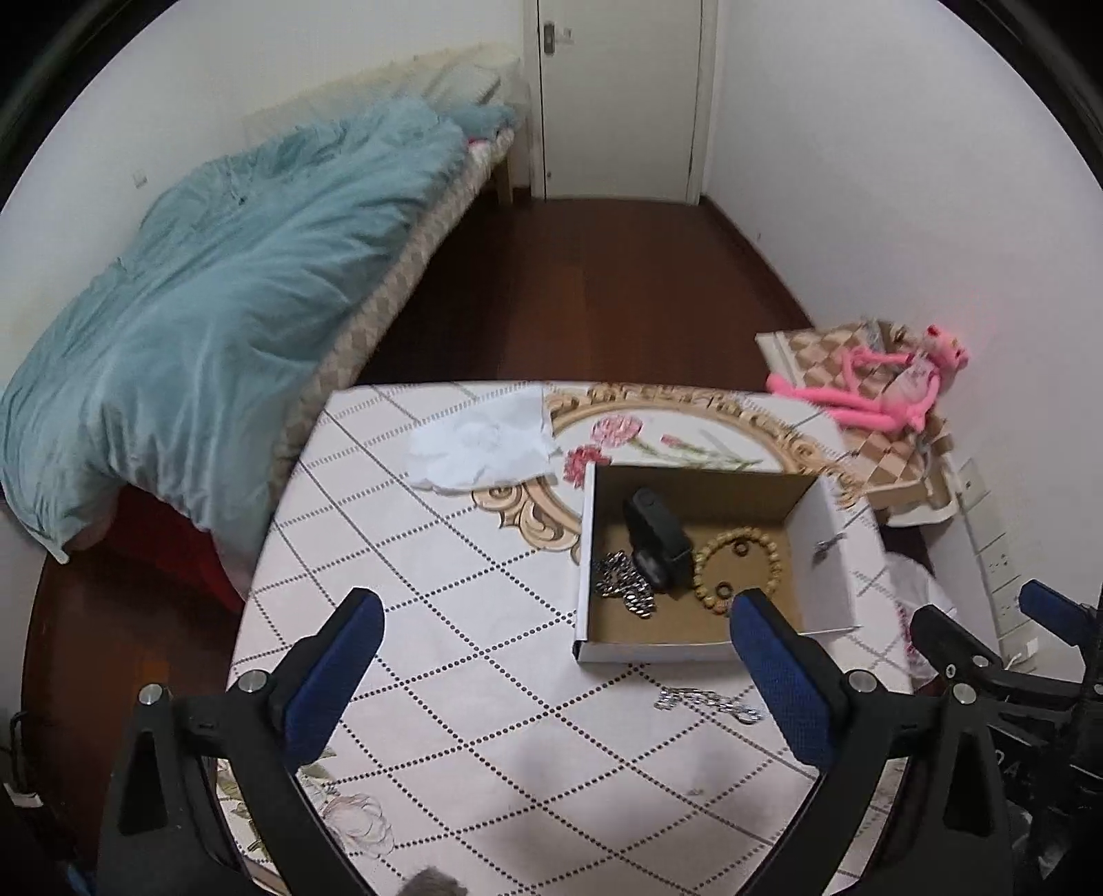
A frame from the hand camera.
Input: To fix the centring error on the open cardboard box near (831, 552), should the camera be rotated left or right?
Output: right
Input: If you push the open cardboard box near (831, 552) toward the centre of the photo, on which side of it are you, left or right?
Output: right
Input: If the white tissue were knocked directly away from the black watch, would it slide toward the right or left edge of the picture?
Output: left
